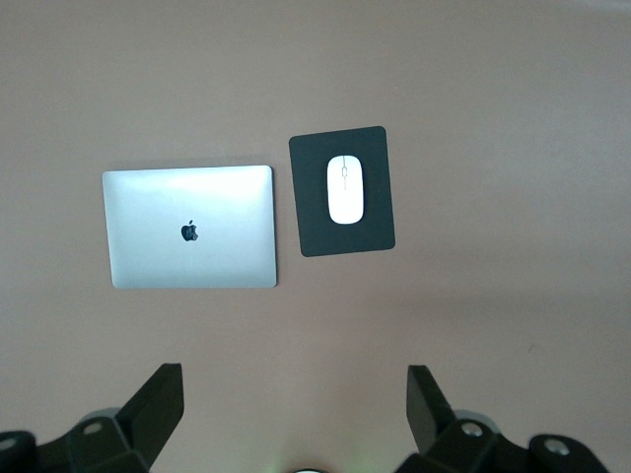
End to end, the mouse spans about 11.3 cm.
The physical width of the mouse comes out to 5.9 cm.
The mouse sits 63.4 cm from the camera.
